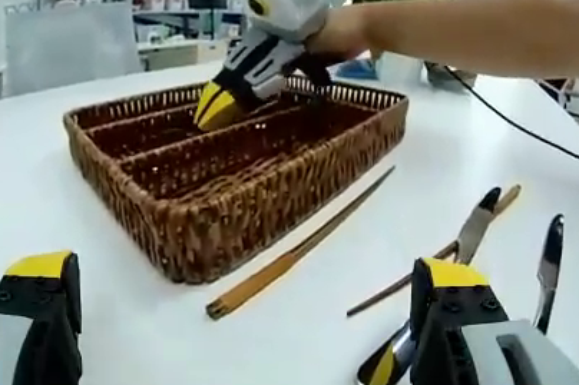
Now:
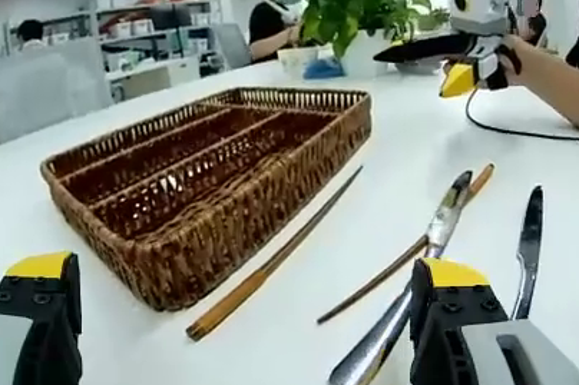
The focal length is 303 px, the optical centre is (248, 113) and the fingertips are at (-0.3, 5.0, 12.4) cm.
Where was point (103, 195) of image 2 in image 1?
[127, 154]
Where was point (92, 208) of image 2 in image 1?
[119, 162]
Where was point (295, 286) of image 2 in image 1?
[325, 275]
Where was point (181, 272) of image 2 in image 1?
[211, 242]
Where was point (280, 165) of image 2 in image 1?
[325, 147]
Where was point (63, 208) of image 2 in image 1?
[83, 161]
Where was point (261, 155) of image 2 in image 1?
[295, 139]
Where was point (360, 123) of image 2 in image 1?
[396, 124]
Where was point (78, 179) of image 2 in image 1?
[103, 133]
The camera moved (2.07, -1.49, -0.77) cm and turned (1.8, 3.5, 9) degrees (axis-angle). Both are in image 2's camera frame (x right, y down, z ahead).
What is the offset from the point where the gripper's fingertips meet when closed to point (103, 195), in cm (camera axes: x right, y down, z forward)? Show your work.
Same point in image 1: (127, 154)
Lens distortion: too large to triangulate
Depth: about 27.2 cm
Right of the camera: about -14.6 cm
Down from the camera: about 8.2 cm
Offset = (right, down, depth) - fingertips = (-14.6, 8.2, 27.2) - (-0.3, 5.0, 12.4) = (-14.3, 3.2, 14.8) cm
If I closed now, would that point be between the fingertips? no
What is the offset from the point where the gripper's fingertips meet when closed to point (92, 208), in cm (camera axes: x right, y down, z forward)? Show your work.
Same point in image 1: (119, 162)
Lens distortion: too large to triangulate
Depth: about 18.9 cm
Right of the camera: about -11.2 cm
Down from the camera: about 6.8 cm
Offset = (right, down, depth) - fingertips = (-11.2, 6.8, 18.9) - (-0.3, 5.0, 12.4) = (-10.9, 1.8, 6.5) cm
If I closed now, would that point be between the fingertips? no
